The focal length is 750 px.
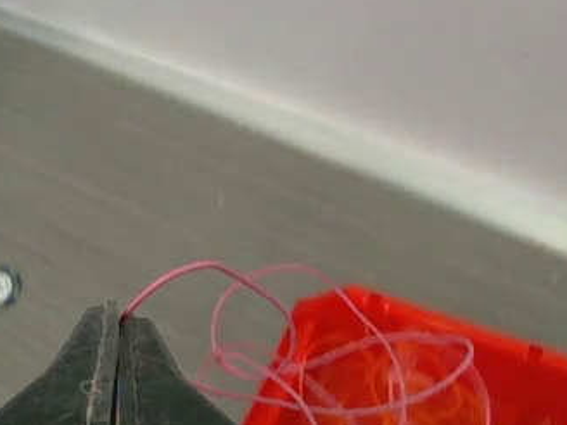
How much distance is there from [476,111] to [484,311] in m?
0.14

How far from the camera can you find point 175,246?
1.930 feet

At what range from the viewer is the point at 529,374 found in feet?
1.47

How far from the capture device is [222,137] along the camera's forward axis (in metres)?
0.64

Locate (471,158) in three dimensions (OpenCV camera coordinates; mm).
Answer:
(131, -39, 580)

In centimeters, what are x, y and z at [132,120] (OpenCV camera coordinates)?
(-13.7, -8.3, 66.2)

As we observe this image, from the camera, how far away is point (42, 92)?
2.275ft

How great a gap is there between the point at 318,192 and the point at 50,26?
34.3 centimetres

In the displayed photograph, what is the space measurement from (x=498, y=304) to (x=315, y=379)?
0.446ft

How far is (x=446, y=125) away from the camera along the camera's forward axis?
22.28 inches

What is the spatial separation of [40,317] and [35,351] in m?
0.03

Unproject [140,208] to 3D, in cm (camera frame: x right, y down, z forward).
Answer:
(-11.9, -0.4, 61.0)

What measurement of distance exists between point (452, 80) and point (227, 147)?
0.630 feet

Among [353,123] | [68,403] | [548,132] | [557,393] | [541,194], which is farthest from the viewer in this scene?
[353,123]

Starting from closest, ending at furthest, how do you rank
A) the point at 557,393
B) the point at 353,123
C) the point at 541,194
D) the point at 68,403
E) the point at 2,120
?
1. the point at 68,403
2. the point at 557,393
3. the point at 541,194
4. the point at 353,123
5. the point at 2,120

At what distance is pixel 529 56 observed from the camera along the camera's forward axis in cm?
48.0

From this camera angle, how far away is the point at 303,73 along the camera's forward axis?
60.2cm

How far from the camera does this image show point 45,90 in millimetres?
693

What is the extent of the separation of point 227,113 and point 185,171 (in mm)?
68

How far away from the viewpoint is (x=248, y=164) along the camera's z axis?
2.042ft

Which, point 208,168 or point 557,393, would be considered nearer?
point 557,393

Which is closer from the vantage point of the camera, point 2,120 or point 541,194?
point 541,194

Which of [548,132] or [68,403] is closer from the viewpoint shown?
[68,403]
